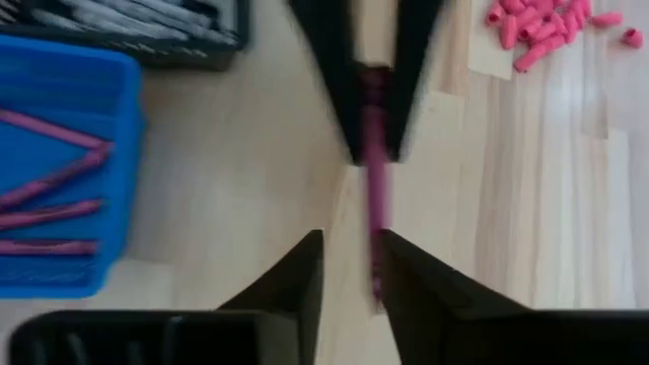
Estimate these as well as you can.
**If this image is rotated 90 degrees clockwise, would the magenta crayon near (86, 143) end up above or below the gripper?
A: below B: above**
B

**To bring the magenta crayon near (86, 143) to the middle of the view, should the viewport pan right or left?
A: right B: left**
B

